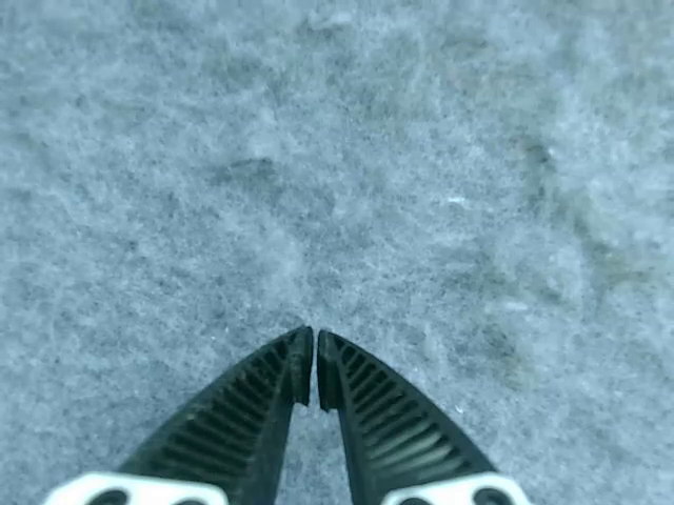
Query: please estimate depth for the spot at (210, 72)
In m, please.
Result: approx. 0.145 m
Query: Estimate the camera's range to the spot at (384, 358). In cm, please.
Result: approx. 13.1 cm
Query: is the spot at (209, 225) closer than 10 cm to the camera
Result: no
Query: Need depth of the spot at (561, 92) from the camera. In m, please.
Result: approx. 0.139 m
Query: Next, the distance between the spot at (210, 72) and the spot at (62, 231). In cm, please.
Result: approx. 6.4 cm
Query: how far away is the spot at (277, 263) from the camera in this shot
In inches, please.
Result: approx. 5.4 in
